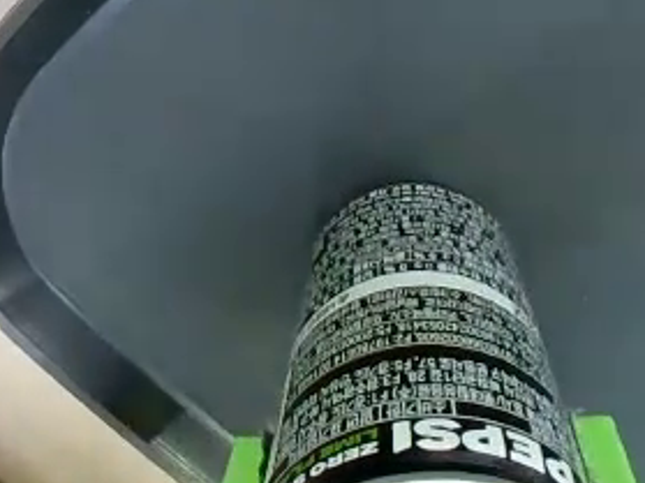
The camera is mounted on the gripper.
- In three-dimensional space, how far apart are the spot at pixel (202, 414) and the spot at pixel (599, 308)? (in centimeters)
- I'd say 12.1 centimeters.
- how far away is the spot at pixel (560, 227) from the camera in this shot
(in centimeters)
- Looks like 21.7 centimeters.
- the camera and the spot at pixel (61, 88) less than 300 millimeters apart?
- yes
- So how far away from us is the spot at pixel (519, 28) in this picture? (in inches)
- Roughly 7.7 inches from the viewpoint.
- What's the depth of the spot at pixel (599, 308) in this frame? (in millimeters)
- 227 millimeters, roughly.
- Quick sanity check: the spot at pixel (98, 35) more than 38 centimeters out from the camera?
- no
